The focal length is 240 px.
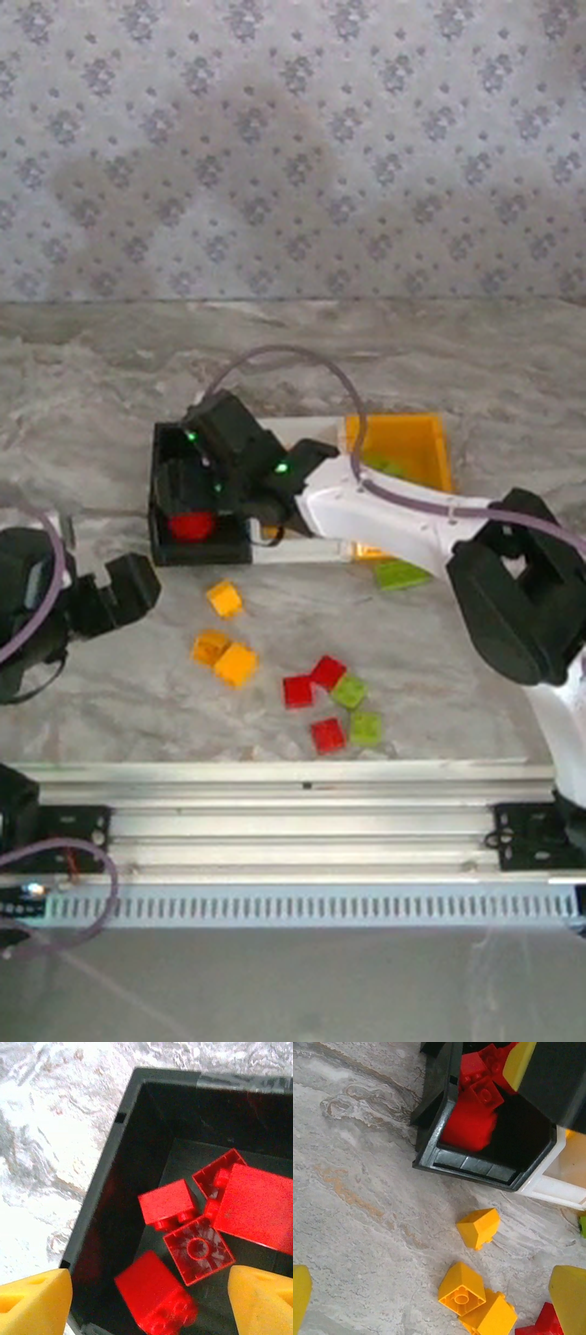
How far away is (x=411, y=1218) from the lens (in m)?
0.229

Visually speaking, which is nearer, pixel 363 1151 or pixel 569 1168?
pixel 363 1151

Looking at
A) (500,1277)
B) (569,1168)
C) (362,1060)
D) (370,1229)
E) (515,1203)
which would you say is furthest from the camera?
(569,1168)

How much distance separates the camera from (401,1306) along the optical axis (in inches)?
8.29

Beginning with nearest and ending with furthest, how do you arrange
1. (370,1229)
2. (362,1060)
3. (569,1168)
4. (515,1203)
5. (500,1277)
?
1. (370,1229)
2. (362,1060)
3. (500,1277)
4. (515,1203)
5. (569,1168)

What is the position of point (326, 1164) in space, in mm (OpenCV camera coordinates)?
(-96, -21, 199)

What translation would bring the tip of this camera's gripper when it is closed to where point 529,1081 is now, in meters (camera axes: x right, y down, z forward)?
(0.054, -0.095, 0.042)

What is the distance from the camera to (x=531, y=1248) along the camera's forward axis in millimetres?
300

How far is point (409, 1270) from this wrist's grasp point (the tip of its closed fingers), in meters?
0.135

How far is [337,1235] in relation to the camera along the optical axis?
0.638 feet

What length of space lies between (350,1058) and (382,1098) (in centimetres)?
4.8

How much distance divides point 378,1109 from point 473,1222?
14.3cm

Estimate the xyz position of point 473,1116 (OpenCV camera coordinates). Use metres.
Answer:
(0.033, -0.069, 0.233)

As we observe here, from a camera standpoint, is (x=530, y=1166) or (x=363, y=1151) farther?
(x=530, y=1166)

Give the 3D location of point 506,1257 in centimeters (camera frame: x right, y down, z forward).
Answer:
(7.6, 7.9, 27.8)

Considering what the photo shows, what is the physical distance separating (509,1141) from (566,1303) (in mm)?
211

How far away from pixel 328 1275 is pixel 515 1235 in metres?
0.208

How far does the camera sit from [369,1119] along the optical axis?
22.5 cm

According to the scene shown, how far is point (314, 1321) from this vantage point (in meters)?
0.176

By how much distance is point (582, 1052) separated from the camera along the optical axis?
11.7cm

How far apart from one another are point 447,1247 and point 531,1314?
138 mm

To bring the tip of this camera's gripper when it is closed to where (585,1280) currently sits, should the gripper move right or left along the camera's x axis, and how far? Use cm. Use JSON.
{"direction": "right", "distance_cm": 4.9}

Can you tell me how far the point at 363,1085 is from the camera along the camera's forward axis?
22.7 centimetres

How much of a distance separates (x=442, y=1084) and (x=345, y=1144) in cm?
9.9

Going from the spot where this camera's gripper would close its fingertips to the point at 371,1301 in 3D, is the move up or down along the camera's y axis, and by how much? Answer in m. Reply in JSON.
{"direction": "down", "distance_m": 0.060}

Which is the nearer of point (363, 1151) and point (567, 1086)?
point (567, 1086)

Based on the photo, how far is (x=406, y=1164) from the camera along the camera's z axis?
23.6 centimetres
